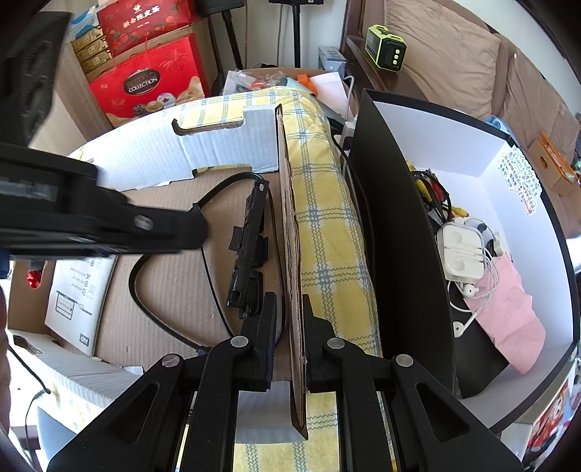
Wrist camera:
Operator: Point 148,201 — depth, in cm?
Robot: The camera is 17.4 cm from point 148,201.
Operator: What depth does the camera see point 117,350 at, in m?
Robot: It's 0.118 m away.
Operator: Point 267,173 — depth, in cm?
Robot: I'd estimate 17.9 cm.
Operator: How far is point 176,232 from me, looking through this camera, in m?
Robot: Around 0.092 m.
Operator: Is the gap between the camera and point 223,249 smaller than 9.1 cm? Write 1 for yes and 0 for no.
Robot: 0
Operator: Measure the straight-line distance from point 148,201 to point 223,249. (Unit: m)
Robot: Around 0.094 m, point to point.
